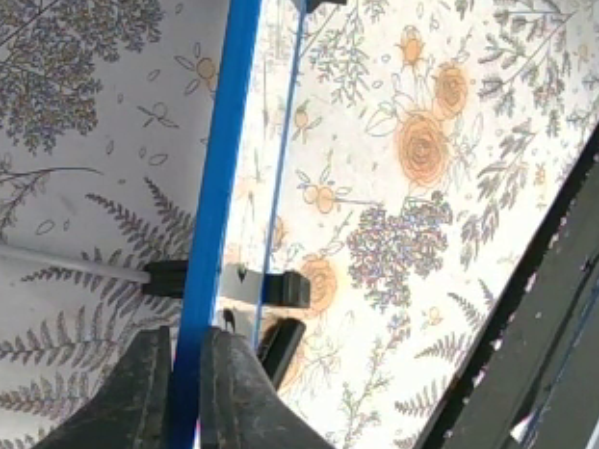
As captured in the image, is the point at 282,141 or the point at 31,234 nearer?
the point at 31,234

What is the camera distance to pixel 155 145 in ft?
1.151

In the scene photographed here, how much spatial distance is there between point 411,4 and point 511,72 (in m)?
0.093

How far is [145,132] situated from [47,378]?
0.360 ft

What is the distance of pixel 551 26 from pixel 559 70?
28mm

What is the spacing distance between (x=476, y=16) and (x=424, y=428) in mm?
237

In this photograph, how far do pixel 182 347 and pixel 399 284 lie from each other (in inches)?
13.18

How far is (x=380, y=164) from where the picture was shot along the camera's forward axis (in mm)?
443

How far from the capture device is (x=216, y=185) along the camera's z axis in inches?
5.78

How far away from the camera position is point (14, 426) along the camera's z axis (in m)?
0.307

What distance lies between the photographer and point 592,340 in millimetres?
572

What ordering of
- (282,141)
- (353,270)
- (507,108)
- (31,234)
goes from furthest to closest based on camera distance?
1. (507,108)
2. (353,270)
3. (282,141)
4. (31,234)

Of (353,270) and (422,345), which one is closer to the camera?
(353,270)

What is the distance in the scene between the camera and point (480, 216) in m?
0.498

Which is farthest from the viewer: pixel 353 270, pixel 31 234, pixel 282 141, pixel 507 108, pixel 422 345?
pixel 507 108

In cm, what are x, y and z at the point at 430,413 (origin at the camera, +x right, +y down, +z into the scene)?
(7.1, 10.5, 46.9)

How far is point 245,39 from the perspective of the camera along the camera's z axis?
15.2 centimetres

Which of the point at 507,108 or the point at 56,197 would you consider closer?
the point at 56,197

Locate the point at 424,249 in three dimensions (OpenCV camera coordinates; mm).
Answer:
(67, 14, 466)

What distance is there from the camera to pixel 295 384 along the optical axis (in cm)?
40.3

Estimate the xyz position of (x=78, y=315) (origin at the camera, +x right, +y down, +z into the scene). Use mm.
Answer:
(-90, 37, 326)

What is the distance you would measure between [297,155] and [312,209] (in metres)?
0.028

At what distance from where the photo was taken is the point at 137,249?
34.5cm
